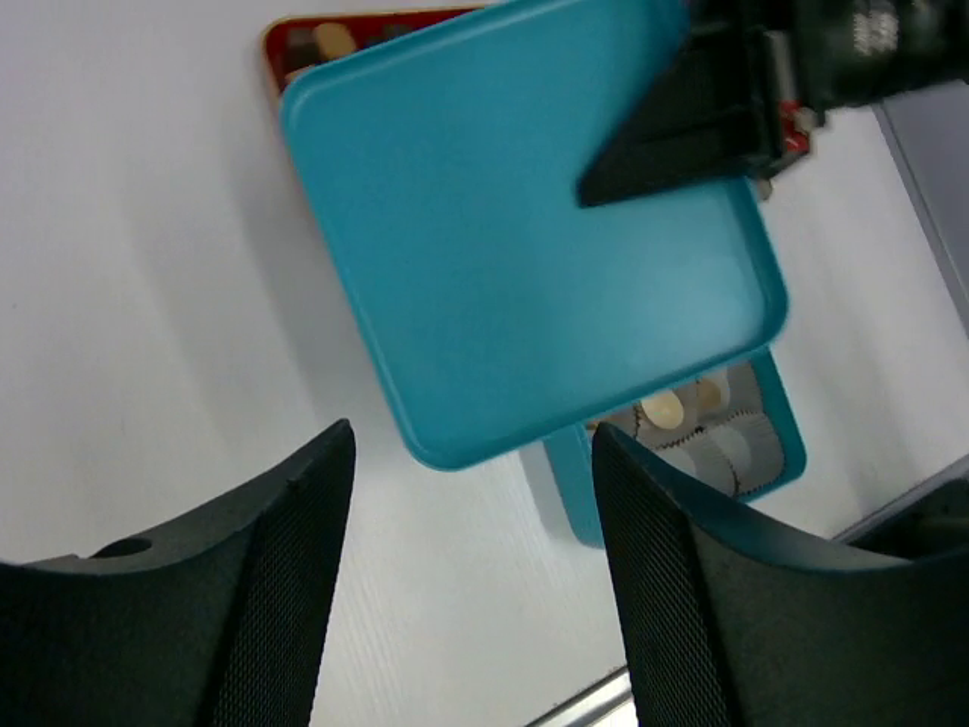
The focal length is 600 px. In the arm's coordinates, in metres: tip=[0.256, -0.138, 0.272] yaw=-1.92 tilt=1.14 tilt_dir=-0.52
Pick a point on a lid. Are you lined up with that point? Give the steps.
Lid: pixel (520, 311)
Spot straight below the gripper: (341, 482)
Error right in the image ≈ 0.056 m
Error up in the image ≈ 0.071 m
Image right, in the arm's axes = (cos(yaw), sin(yaw)) = (cos(-1.92), sin(-1.92)) = (-0.342, -0.940)
Image up, in the arm's axes = (-sin(yaw), cos(yaw)) = (0.940, -0.342)
Move = error right * image right + error up * image up = 0.056 * (-0.342, -0.940) + 0.071 * (0.940, -0.342) = (0.048, -0.077) m
Goal = tip + move = (0.256, -0.138) + (0.048, -0.077) = (0.304, -0.215) m
Distance to move = sqrt(0.048^2 + (-0.077)^2) = 0.091 m
Lined up (within 0.02 m)? 0.091 >= 0.02, so no
